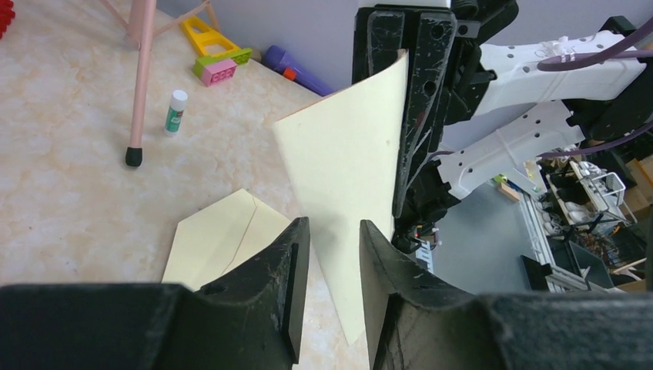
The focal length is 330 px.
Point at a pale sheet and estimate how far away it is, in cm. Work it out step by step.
Location: (234, 227)
Endpoints: (165, 268), (271, 208)
Span in pixels = sqrt((271 - 165)^2 + (268 - 208)^2) = 122 px
Real span: about 17.5 cm
Distance = focal length * real span / span in pixels = 330 * 17.5 / 122 = 47.3 cm
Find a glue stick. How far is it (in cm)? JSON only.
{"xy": [180, 96], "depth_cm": 45.1}
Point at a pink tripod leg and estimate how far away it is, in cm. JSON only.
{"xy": [135, 150], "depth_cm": 43.7}
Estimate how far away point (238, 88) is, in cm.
63.3
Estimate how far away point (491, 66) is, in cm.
34.2
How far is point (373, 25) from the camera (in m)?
0.202
